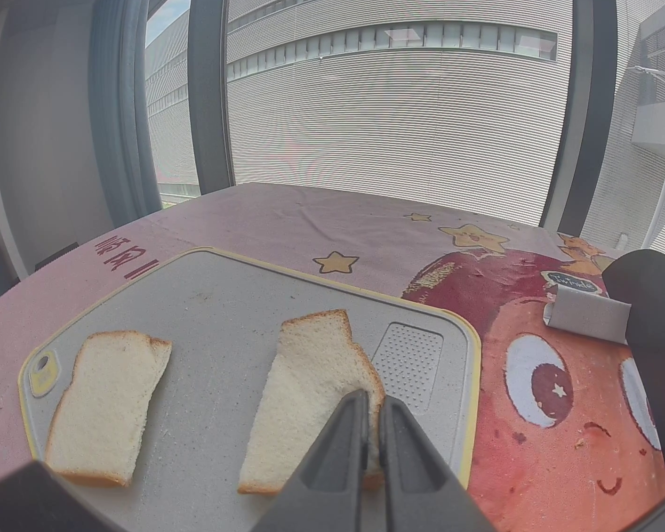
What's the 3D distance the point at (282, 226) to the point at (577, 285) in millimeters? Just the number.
318
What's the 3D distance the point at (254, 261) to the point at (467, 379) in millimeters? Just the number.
181
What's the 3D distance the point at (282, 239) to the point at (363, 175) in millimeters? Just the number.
702
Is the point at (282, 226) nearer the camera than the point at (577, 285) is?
No
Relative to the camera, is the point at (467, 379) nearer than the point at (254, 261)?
Yes
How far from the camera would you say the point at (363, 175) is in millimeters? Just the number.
866
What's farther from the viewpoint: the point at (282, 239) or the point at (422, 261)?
point at (282, 239)
